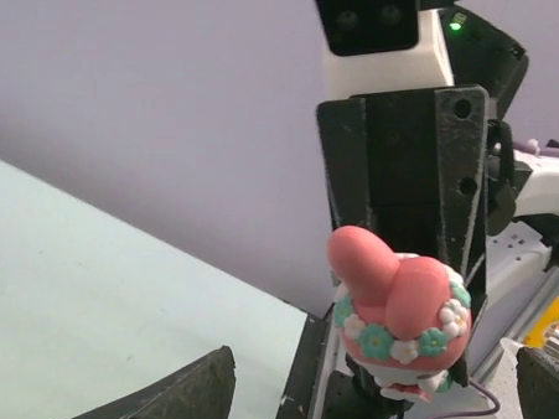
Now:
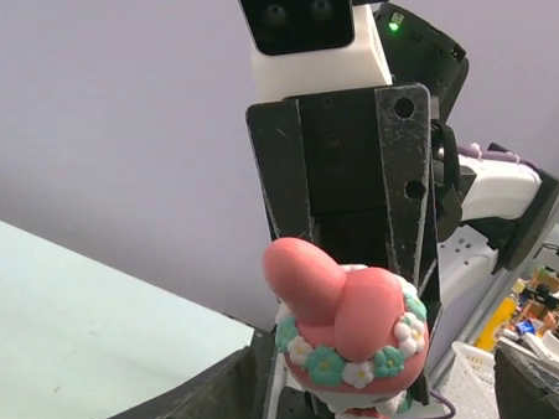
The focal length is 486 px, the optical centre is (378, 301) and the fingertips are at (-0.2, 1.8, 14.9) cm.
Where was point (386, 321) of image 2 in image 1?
[433, 306]
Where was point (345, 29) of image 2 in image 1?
[411, 32]
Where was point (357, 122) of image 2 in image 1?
[417, 121]
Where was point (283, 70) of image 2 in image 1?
[351, 69]
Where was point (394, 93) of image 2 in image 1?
[454, 95]
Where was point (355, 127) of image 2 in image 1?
[414, 125]
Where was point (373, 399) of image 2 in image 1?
[416, 375]
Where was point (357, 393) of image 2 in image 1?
[402, 368]
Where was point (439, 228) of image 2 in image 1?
[489, 223]
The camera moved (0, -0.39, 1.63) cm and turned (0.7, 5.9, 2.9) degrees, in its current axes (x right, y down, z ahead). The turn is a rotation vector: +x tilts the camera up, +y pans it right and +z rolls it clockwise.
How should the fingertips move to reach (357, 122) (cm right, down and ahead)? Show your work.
Same point in image 1: (417, 121)
Lens distortion: small
With the camera's turn undone = (417, 121) rotated by (-0.7, -5.9, -2.9) degrees = (358, 128)
Parallax in y = 128 - 122 = 6 px, too small to triangulate
Depth by eye: about 20.1 cm
Right of the camera = (x - centre x) * depth / focal length = (357 - 378) * 20.1 / 486 = -0.9 cm
Down from the camera = (y - centre y) * depth / focal length = (122 - 301) * 20.1 / 486 = -7.4 cm
Offset = (right, down, depth) - fingertips = (-0.9, -7.4, 20.1) - (-0.2, 1.8, 14.9) = (-0.7, -9.2, 5.2) cm
Between the fingers? no
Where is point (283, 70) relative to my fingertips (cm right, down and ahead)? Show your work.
Same point in image 1: (351, 69)
Lens distortion: small
With the camera's turn undone = (351, 69) rotated by (-0.7, -5.9, -2.9) degrees = (289, 76)
Parallax in x = 289 - 283 = 6 px, too small to triangulate
Depth by eye: about 20.3 cm
Right of the camera = (x - centre x) * depth / focal length = (283 - 378) * 20.3 / 486 = -4.0 cm
Down from the camera = (y - centre y) * depth / focal length = (70 - 301) * 20.3 / 486 = -9.6 cm
Offset = (right, down, depth) - fingertips = (-4.0, -9.6, 20.3) - (-0.2, 1.8, 14.9) = (-3.8, -11.4, 5.4) cm
Between the fingers? no
